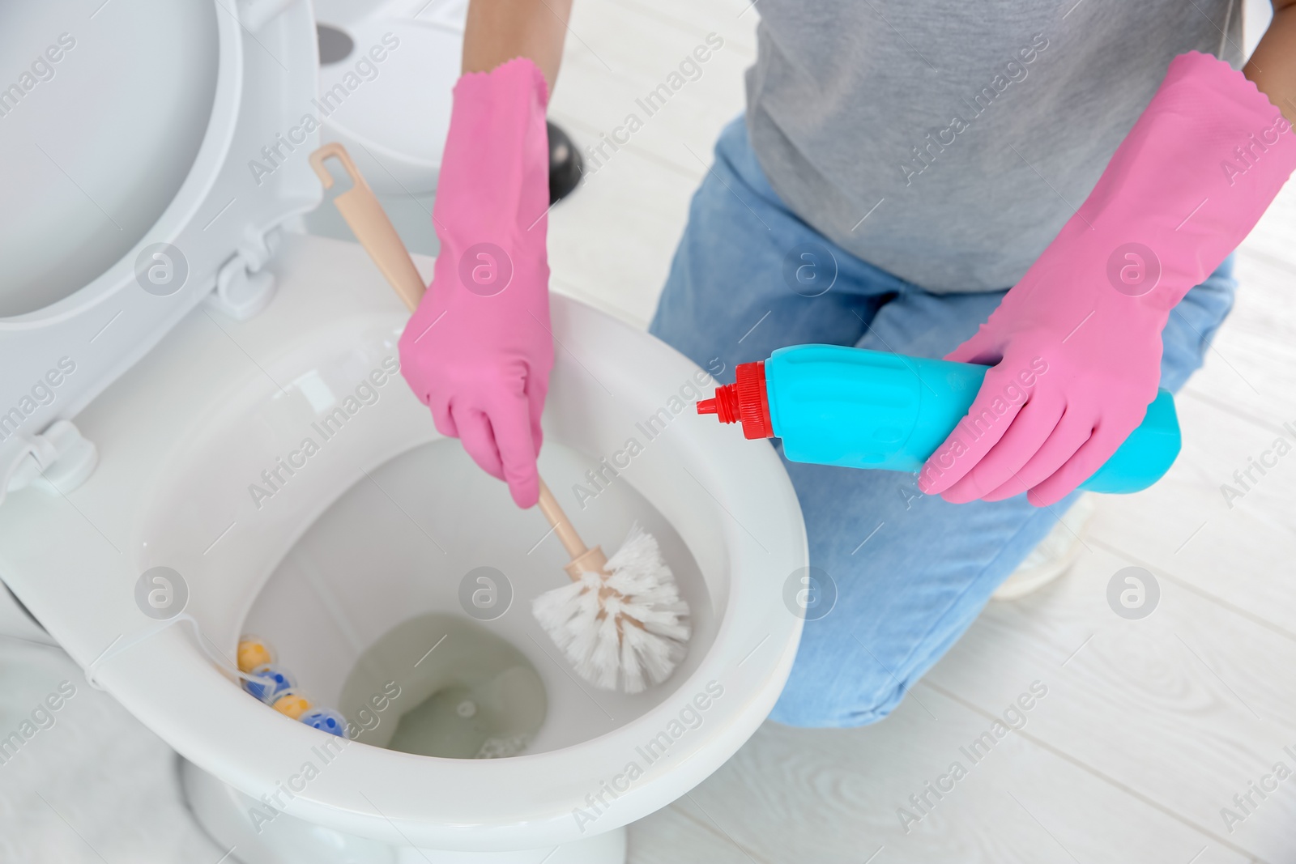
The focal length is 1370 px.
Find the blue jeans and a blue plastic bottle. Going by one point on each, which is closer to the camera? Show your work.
Blue jeans: at (848, 508), depth ≈ 86.5 cm
Blue plastic bottle: at (900, 410), depth ≈ 64.8 cm
Compare the depths: 64.8 < 86.5
Closer to the camera: blue plastic bottle
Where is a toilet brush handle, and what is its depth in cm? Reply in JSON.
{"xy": [411, 293], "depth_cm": 77.1}
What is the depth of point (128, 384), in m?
0.776
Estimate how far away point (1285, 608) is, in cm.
104.0
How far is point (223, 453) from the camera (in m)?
0.777
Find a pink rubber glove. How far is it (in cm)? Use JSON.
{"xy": [490, 278], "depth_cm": 75.2}
